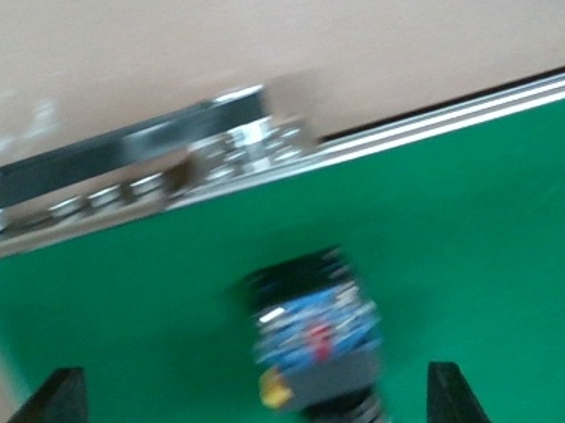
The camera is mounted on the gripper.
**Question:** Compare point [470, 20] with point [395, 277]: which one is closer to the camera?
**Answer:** point [395, 277]

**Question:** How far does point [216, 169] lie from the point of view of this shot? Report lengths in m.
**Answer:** ~0.210 meters

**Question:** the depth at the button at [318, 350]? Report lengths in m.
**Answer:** ~0.203 meters

